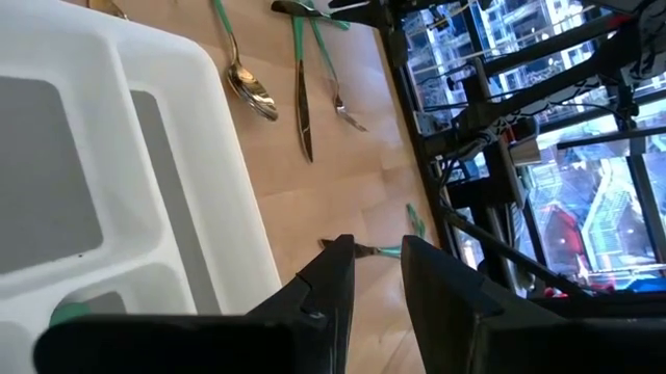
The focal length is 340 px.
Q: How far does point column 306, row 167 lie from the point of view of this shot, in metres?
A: 0.370 metres
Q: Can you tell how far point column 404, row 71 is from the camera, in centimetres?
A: 72.1 centimetres
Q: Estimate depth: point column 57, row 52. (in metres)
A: 0.166 metres
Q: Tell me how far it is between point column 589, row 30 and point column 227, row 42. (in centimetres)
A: 90.7 centimetres
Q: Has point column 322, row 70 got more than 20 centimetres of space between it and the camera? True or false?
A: true
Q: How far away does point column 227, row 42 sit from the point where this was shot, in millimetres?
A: 313 millimetres
